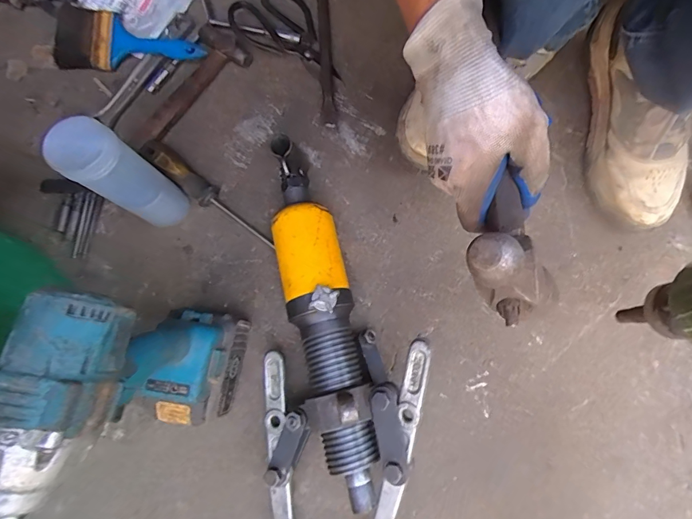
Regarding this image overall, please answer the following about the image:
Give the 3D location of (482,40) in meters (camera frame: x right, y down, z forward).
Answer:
(0.086, -0.138, 0.238)

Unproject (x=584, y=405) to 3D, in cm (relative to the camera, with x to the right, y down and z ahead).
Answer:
(27.7, 17.0, 42.6)

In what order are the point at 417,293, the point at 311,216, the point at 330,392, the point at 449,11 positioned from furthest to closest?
the point at 417,293
the point at 311,216
the point at 330,392
the point at 449,11

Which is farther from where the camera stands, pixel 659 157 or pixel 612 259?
pixel 612 259

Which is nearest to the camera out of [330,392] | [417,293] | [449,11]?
[449,11]

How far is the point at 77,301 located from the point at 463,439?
1.266 feet

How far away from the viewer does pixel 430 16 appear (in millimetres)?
245

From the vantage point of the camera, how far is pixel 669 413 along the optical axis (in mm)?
413

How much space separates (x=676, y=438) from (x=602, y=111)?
0.397 metres

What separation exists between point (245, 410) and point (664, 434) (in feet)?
1.574

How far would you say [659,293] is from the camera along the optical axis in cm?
32.6

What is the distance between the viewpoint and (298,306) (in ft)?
1.332

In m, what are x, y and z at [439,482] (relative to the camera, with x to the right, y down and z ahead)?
(0.105, 0.247, 0.424)

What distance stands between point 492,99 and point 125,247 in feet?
1.562

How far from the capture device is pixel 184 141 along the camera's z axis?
0.533 metres

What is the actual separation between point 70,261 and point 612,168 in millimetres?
658

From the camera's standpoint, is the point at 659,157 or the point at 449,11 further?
the point at 659,157

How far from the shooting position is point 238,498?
0.445 metres

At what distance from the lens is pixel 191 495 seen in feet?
1.476

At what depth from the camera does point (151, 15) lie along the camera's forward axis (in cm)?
58.5

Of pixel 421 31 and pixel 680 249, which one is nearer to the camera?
pixel 421 31

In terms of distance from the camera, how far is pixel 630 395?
0.423 m
